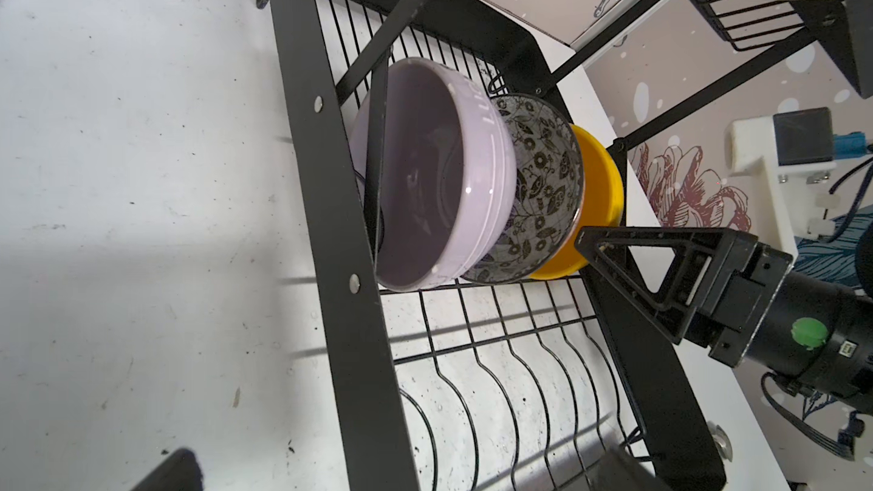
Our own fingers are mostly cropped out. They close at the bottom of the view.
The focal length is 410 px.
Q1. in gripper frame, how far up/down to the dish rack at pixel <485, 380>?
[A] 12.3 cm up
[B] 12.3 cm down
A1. [B] 12.3 cm down

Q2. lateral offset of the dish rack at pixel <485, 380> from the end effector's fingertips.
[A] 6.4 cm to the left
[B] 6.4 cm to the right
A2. [B] 6.4 cm to the right

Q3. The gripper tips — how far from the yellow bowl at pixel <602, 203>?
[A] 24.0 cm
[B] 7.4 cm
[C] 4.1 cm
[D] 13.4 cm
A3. [A] 24.0 cm

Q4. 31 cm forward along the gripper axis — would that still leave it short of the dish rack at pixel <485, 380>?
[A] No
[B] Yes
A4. [A] No

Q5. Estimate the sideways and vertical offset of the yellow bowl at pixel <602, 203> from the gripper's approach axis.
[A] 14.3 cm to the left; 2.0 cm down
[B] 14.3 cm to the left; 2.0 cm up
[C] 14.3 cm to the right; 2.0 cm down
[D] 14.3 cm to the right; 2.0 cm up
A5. [C] 14.3 cm to the right; 2.0 cm down

